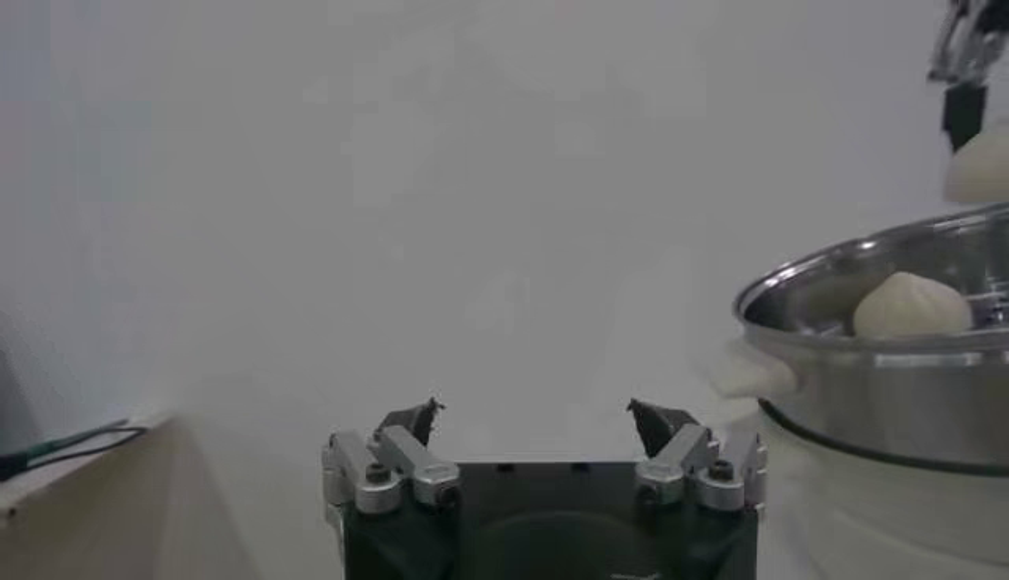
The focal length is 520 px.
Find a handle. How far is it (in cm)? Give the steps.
Position in the image: (744, 374)
Endpoints: (716, 357), (779, 393)
Size in pixels = sqrt((779 - 716)**2 + (393 - 357)**2) = 73 px
Physical size ~ 4.6 cm
Depth = focal length * physical size / size in pixels = 520 * 4.6 / 73 = 32.8 cm
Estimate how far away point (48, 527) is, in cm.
69.2
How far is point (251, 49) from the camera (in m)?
0.60
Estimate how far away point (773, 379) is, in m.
0.32
